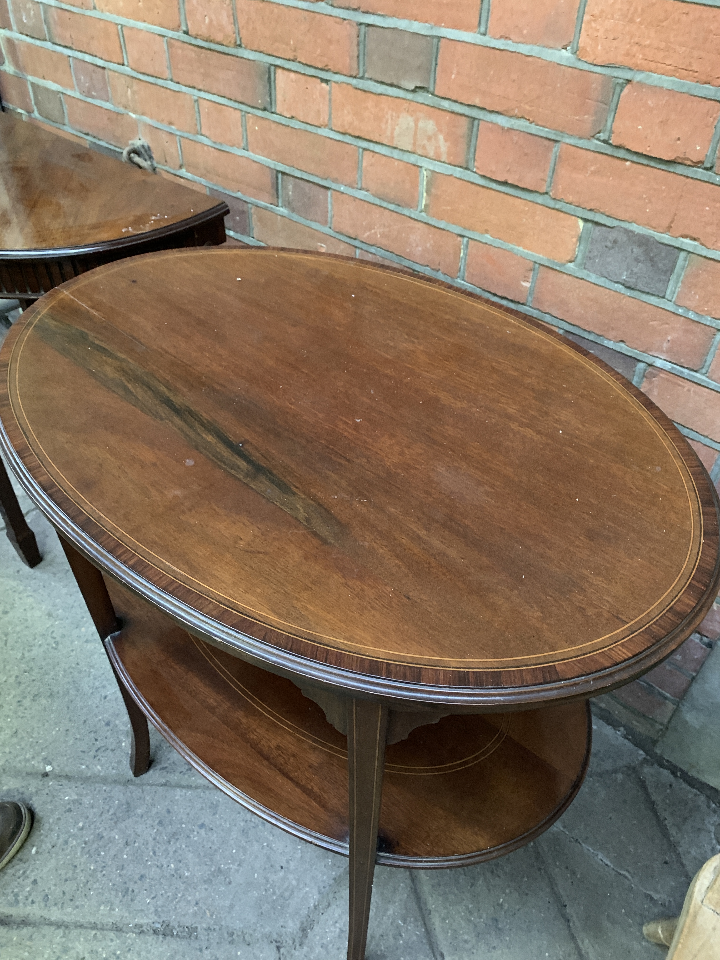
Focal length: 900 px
Before the grasp: does the tapered table leg @ (106, 629) fit within a 2.1 cm grip aperture? Answer yes or no. Answer: no
What's the camera's distance to the tapered table leg @ (106, 629)? Measure in cm. No need to be exact. Answer in a sentence. Answer: The tapered table leg @ (106, 629) sits about 113 cm away.
Along its longest axis, how long is the brick @ (523, 87)? Measure in cm. No need to be exact. Tell me briefly. Answer: 21 cm, roughly.
